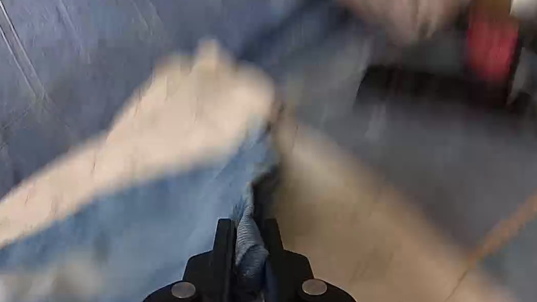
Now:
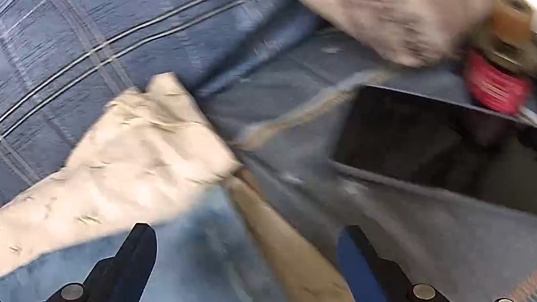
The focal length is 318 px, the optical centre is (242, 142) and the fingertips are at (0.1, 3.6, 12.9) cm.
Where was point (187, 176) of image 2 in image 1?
[235, 123]
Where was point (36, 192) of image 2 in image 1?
[81, 151]
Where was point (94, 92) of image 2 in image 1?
[142, 64]
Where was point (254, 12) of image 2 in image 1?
[284, 1]
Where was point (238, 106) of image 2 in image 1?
[273, 73]
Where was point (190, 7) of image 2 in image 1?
out of view
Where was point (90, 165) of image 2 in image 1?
[138, 122]
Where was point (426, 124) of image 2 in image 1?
[433, 86]
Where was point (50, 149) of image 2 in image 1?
[95, 113]
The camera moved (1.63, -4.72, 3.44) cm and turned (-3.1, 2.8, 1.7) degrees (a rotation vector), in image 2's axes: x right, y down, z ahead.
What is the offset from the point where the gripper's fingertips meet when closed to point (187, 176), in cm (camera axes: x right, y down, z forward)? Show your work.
In image 1: (235, 123)
Lens distortion: small
Without the rotation = (235, 123) rotated by (3.1, -2.8, -1.7) degrees = (219, 106)
Parallax in y = 106 - 176 = -70 px
Pixels from centre = 106 - 142 = -36 px
Depth = (focal length * move down - pixels from centre * move ahead) / parallax = (318 * (-4.72) - (-36) * 3.44) / (-70) = (-1500.96 - (-123.84)) / (-70) = -1377.12 / (-70) = 19.7 cm
Right of the camera = (x - centre x) * depth / focal length = (187 - 242) * 19.7 / 318 = -3.4 cm
Down from the camera = (y - centre y) * depth / focal length = (176 - 142) * 19.7 / 318 = 2.1 cm
Offset = (right, down, depth) - fingertips = (-3.4, 2.1, 19.7) - (0.1, 3.6, 12.9) = (-3.5, -1.5, 6.8) cm
Would the fingertips close on that exact spot? no
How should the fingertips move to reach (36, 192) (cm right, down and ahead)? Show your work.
In image 1: (81, 151)
Lens distortion: too large to triangulate
Depth by eye: about 23.7 cm
Right of the camera: about -18.3 cm
Down from the camera: about 4.4 cm
Offset = (right, down, depth) - fingertips = (-18.3, 4.4, 23.7) - (0.1, 3.6, 12.9) = (-18.4, 0.8, 10.8) cm
Would the fingertips close on that exact spot? no
